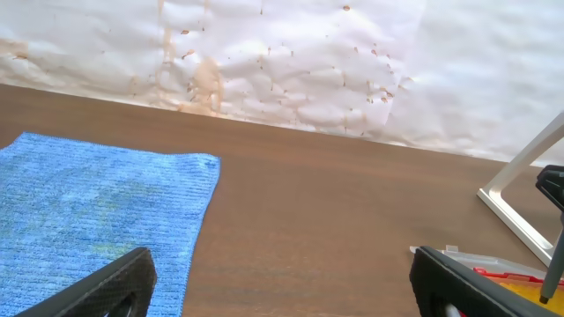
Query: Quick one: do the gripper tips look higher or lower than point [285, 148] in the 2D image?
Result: lower
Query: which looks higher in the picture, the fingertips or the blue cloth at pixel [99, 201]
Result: the blue cloth at pixel [99, 201]
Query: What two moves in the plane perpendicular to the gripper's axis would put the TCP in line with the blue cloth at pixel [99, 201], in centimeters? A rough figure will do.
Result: left: 23 / down: 12
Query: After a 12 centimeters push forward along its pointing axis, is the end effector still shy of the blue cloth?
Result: yep
